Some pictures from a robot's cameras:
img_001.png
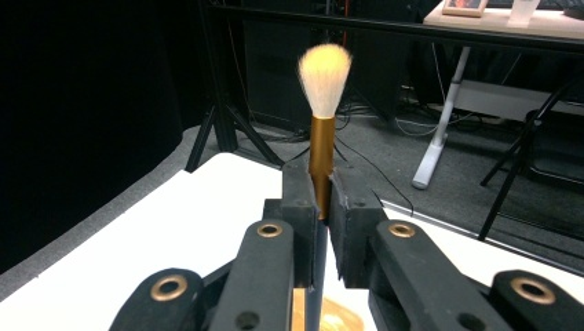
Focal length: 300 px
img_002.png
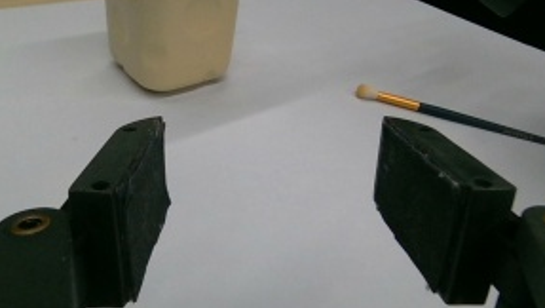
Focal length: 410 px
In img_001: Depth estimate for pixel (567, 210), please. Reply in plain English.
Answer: Somewhere near 1.26 m.
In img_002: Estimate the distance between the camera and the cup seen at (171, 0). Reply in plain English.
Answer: 0.26 m, roughly.
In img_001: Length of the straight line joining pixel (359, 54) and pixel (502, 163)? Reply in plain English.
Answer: Approximately 1.00 m.
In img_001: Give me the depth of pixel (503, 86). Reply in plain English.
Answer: It's 1.34 m away.
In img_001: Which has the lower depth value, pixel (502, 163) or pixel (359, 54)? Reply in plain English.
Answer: That would be pixel (502, 163).
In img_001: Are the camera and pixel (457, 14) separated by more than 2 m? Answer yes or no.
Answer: No
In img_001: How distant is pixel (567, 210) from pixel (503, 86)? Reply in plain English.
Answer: About 0.59 m, straight-line.
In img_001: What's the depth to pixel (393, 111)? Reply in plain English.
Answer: The depth is 1.73 m.
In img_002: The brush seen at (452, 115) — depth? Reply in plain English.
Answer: Depth: 0.36 m.
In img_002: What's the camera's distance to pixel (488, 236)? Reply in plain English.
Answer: About 0.08 m.
